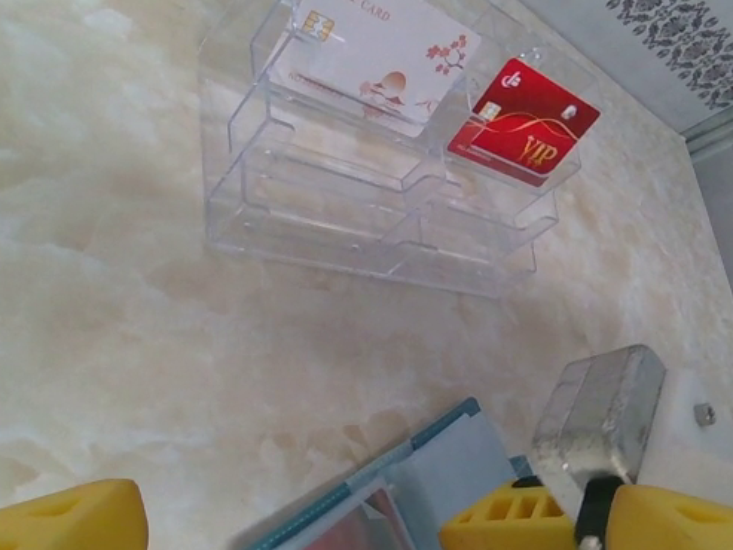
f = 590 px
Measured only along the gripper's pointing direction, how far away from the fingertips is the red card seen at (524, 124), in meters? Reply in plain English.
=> Along the tool axis, the red card seen at (524, 124) sits beyond the tool tip by 0.249 meters.
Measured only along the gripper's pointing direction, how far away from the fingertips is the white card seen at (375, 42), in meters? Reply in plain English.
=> Along the tool axis, the white card seen at (375, 42) sits beyond the tool tip by 0.191 meters.
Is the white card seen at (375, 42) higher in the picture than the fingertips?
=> Yep.
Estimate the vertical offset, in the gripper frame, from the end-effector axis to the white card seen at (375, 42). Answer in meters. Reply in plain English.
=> In the gripper frame, the vertical correction needed to align with the white card seen at (375, 42) is 0.062 meters up.
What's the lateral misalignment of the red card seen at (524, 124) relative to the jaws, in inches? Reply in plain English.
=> For the fingers to line up with the red card seen at (524, 124), the hand should shift 3.1 inches right.
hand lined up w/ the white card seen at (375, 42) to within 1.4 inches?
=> Nope
